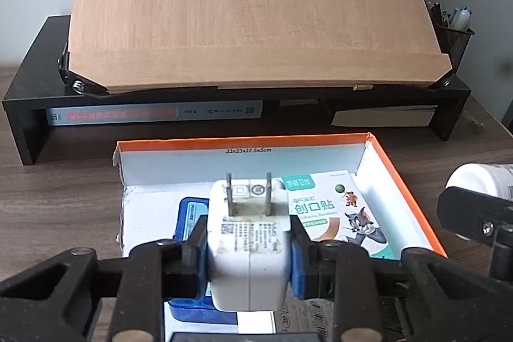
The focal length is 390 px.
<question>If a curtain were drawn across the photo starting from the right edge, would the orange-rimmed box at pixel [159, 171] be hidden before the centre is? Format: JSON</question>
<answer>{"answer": "no"}</answer>
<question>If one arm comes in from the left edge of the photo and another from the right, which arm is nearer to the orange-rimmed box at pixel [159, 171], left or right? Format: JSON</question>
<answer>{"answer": "left"}</answer>
